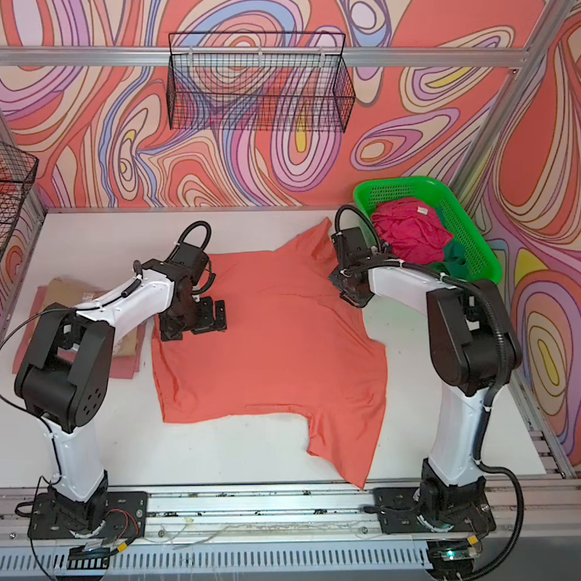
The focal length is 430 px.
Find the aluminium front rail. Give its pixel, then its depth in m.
(523, 510), 0.706 m
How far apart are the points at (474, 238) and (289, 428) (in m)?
0.66
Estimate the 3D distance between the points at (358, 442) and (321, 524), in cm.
16.3
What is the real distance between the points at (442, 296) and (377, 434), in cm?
41.1
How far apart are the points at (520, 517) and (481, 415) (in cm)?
28.9
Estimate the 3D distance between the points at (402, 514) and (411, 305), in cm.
38.6
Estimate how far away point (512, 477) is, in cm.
69.5
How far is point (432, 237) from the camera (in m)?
1.10
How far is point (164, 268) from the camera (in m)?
0.71
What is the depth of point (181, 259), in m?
0.78
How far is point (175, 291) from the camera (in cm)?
70.2
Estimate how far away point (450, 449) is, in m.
0.62
